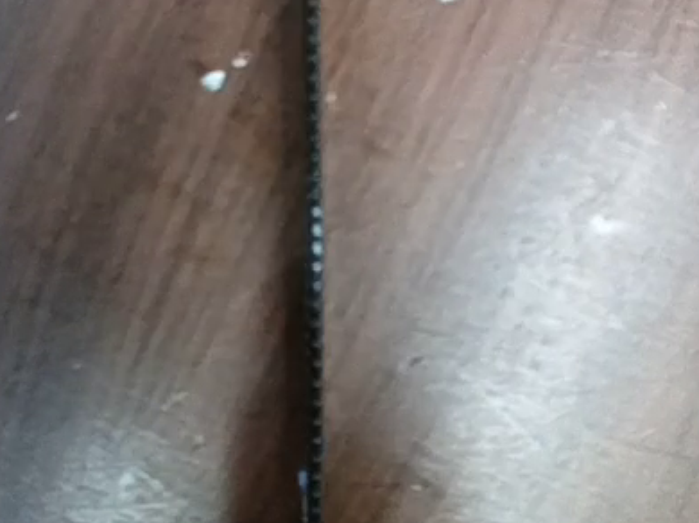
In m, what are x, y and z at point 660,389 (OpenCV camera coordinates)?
(0.061, 0.025, 0.106)

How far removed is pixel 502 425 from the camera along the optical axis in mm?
105

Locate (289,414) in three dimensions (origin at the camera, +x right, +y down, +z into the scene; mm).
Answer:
(-10, 27, 103)

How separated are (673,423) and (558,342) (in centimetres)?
3.3

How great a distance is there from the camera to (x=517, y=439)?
0.105 meters

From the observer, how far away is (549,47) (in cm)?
10.3

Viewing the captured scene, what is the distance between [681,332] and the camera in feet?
0.348

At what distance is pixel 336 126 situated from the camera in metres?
0.101

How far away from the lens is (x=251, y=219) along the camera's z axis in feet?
0.333

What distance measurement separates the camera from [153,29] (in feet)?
0.325

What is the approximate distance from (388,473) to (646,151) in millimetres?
77

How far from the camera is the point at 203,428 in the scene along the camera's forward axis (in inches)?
4.04

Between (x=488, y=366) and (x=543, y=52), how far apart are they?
58 mm

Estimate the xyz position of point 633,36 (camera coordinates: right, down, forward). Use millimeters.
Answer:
(55, -44, 103)

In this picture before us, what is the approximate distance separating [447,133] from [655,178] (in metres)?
0.042

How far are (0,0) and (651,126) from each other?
128 mm

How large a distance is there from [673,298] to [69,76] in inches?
4.77

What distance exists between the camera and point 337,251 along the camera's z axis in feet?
0.336
